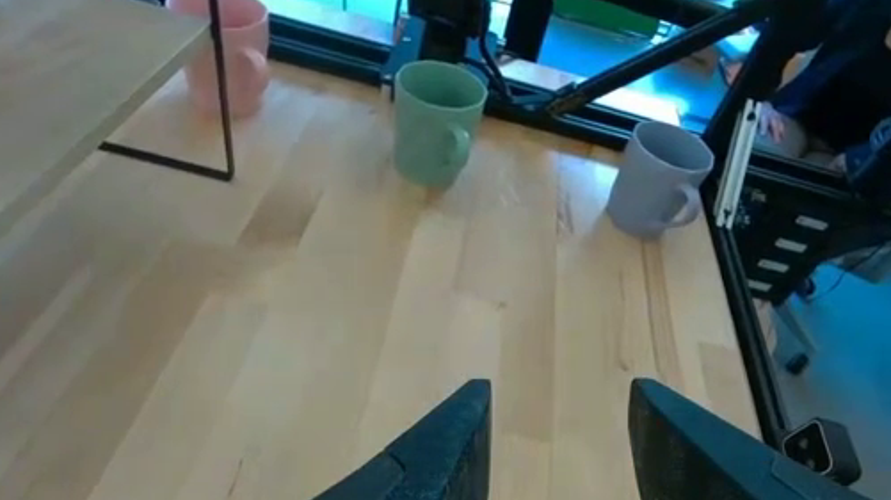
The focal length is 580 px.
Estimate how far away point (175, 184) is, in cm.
51.6
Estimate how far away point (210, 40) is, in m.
0.44
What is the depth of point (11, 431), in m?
0.35
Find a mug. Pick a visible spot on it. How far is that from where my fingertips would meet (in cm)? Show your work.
Where the fingertips would meet: pixel (558, 400), depth ≈ 11.0 cm
Mug: pixel (438, 91), depth ≈ 58.8 cm
Ahead = object depth − fingertip depth = 58.8 − 11.0 = 47.8 cm
Right of the fingertips ≈ -7.8 cm
Down from the fingertips ≈ -23.2 cm
Distance = √(ahead² + right² + down²) = √(47.8² + (-7.8)² + (-23.2)²) = 53.7 cm
